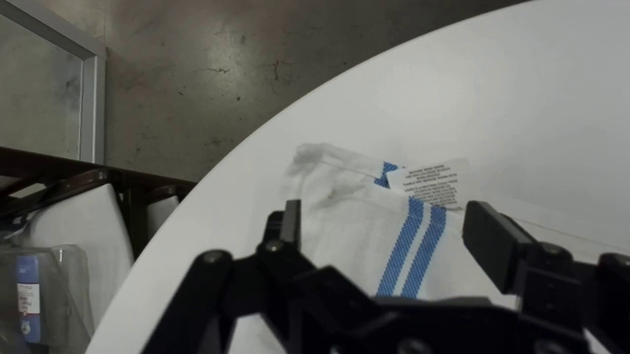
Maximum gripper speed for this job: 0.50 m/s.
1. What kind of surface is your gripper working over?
It is working over a smooth white tabletop with a curved edge.
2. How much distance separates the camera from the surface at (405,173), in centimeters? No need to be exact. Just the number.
26
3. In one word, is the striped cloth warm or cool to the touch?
Unknown
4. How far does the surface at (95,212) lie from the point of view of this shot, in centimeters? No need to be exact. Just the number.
52
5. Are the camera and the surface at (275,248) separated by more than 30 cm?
no
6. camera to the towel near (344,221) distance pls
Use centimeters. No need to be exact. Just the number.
27
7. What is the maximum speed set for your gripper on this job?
0.50 m/s
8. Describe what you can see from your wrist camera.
A white cloth with blue stripes and a printed tag lies on a white table with a curved edge, with my black gripper fingers reaching in from the bottom. Beyond the table there is a grey floor, a pale-framed panel at the upper left, and a dark frame with some clear plastic and white items at the lower left.
